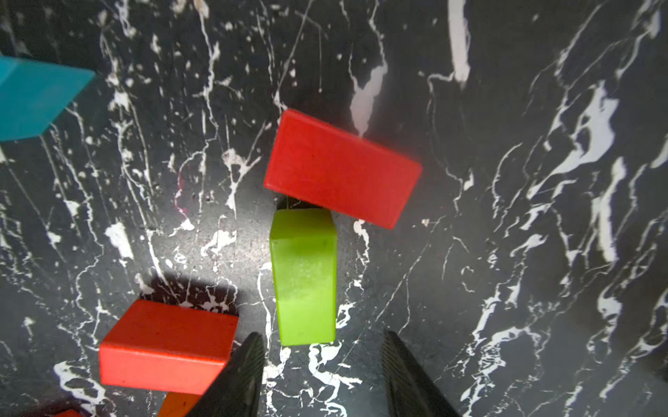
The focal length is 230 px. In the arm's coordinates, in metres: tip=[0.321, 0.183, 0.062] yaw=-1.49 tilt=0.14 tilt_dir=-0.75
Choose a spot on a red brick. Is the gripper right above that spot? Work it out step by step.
Red brick: pixel (341, 170)
Where the gripper would land: (323, 306)
Gap right in the picture ≈ 0.007 m
Gap up in the picture ≈ 0.063 m
Picture right, in the arm's axes = (cos(yaw), sin(yaw)) = (cos(-1.49), sin(-1.49)) = (0.081, -0.997)
Picture up, in the arm's axes = (-sin(yaw), cos(yaw)) = (0.997, 0.081)
Move = gap right · picture right + gap up · picture up = 0.007 · (0.081, -0.997) + 0.063 · (0.997, 0.081) = (0.063, -0.002) m
Goal = tip + move = (0.321, 0.183) + (0.063, -0.002) = (0.384, 0.181) m
Length of the move = √(0.063² + (-0.002)²) = 0.063 m
Lined up (within 0.02 m)? 0.063 ≥ 0.02, so no
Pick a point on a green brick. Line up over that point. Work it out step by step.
Green brick: pixel (305, 278)
Where the gripper would land: (323, 306)
Gap right in the picture ≈ -0.008 m
Gap up in the picture ≈ 0.016 m
Picture right, in the arm's axes = (cos(yaw), sin(yaw)) = (cos(-1.49), sin(-1.49)) = (0.081, -0.997)
Picture up, in the arm's axes = (-sin(yaw), cos(yaw)) = (0.997, 0.081)
Move = gap right · picture right + gap up · picture up = -0.008 · (0.081, -0.997) + 0.016 · (0.997, 0.081) = (0.015, 0.009) m
Goal = tip + move = (0.321, 0.183) + (0.015, 0.009) = (0.336, 0.192) m
Length of the move = √(0.015² + 0.009²) = 0.017 m
Already lined up (within 0.02 m)? 0.017 < 0.02, so yes
